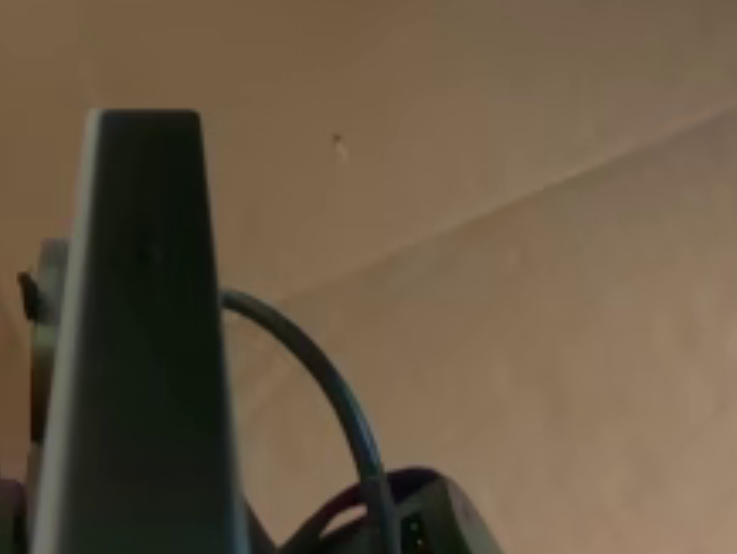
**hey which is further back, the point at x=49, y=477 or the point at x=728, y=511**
point at x=728, y=511

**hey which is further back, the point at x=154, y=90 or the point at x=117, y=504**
point at x=154, y=90

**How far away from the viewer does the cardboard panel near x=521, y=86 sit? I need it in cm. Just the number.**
102.7

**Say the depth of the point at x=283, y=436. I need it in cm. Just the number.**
105.8

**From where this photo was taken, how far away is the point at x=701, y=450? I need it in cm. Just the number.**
107.0

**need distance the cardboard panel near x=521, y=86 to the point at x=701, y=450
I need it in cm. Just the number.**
35.3

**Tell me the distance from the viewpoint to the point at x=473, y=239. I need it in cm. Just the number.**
104.5

